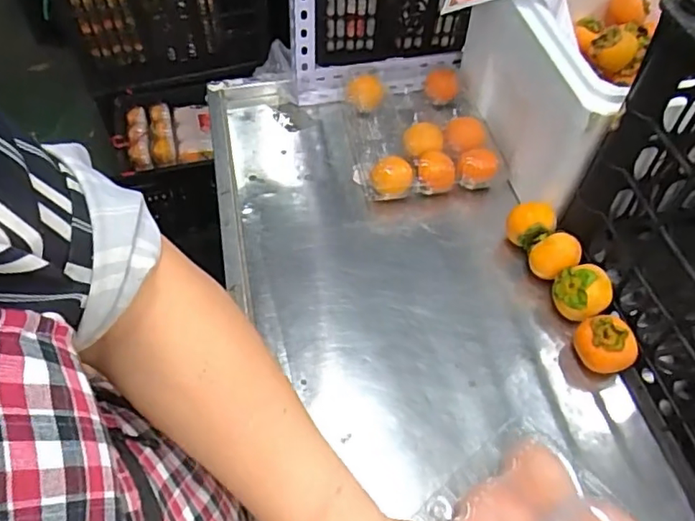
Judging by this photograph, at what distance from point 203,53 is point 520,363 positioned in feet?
3.79

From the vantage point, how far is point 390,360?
21.91 inches

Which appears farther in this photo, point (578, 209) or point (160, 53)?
point (160, 53)

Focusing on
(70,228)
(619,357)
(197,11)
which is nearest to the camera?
(70,228)

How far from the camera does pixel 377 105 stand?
0.75 metres

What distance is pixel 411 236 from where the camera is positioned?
665 mm

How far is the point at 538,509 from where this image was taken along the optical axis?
42.9 cm

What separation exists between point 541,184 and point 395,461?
0.34 m

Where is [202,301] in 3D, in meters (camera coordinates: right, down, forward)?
(-0.084, 0.024, 0.323)

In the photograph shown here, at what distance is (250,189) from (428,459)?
383 millimetres

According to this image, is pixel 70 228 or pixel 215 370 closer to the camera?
pixel 70 228

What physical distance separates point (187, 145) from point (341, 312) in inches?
36.32

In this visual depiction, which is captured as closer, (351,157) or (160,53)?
(351,157)

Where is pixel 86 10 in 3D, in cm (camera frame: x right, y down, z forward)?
(-57.7, -55.3, 123.5)

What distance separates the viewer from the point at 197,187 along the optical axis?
118.4cm

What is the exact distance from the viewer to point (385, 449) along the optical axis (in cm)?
50.2

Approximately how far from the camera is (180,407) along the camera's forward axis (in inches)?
12.60

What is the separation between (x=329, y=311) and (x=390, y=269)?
0.289 ft

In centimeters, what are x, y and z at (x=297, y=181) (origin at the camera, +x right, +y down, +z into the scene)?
(-6.3, -9.9, 70.5)

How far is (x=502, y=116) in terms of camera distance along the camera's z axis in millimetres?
722

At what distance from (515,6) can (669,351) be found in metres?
0.40

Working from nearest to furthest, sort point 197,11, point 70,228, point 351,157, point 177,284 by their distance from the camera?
point 70,228 < point 177,284 < point 351,157 < point 197,11

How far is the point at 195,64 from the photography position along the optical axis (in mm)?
1420
